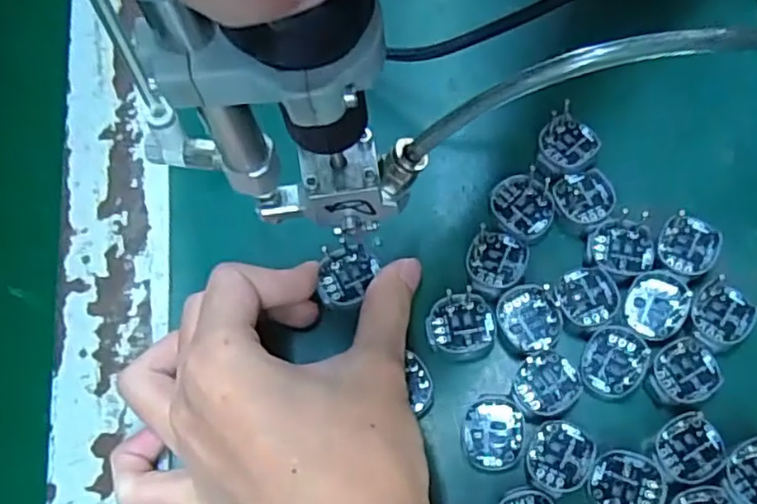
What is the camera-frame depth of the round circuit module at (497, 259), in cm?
28.1
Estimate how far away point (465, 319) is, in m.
0.27
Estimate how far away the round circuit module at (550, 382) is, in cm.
26.5
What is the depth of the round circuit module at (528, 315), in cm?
27.2
